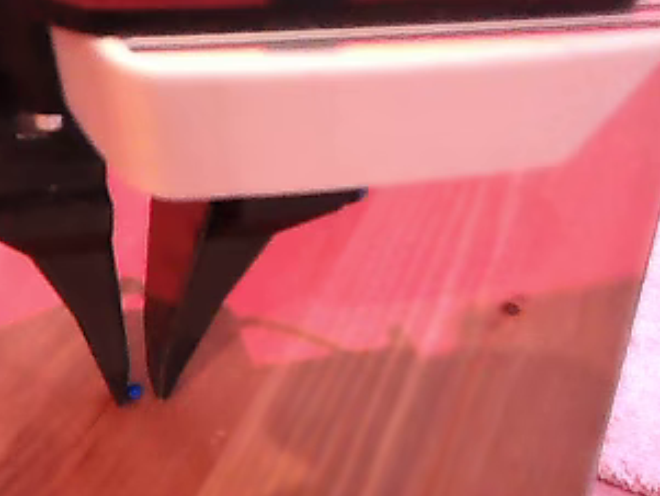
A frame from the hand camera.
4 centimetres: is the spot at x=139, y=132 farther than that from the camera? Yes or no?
Yes.

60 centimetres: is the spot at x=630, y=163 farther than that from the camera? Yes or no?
No.

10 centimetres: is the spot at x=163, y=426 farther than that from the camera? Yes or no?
Yes.

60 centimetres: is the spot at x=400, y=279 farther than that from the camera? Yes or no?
No.

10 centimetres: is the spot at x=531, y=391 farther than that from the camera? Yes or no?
Yes.

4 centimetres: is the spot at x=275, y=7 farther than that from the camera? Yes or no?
Yes.

